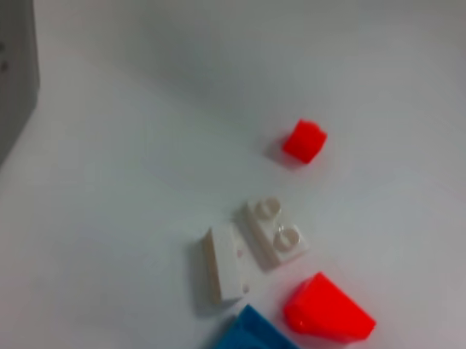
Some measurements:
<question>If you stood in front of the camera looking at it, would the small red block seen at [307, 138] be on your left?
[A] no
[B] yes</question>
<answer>[B]</answer>
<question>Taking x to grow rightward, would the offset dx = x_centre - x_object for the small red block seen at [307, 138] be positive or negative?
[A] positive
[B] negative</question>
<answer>[B]</answer>
